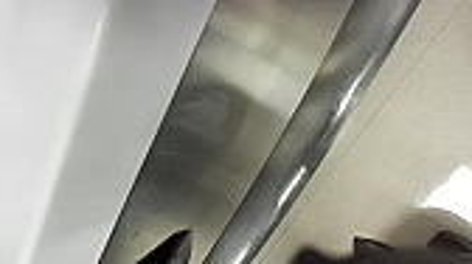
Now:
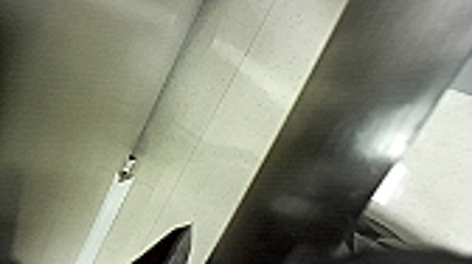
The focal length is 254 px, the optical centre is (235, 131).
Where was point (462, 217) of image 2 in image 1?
out of view
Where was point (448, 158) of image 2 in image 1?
out of view
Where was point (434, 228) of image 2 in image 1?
out of view
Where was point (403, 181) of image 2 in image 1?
out of view
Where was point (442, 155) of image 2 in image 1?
out of view
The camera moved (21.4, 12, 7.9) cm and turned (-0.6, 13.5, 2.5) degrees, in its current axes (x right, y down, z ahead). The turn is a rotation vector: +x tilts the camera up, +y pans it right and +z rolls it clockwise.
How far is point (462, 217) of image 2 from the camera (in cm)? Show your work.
Match in image 1: out of view, so can't triangulate
Depth by eye ≈ 61.8 cm
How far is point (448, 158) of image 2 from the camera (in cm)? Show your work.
Match in image 1: out of view, so can't triangulate
Depth by eye ≈ 62.0 cm
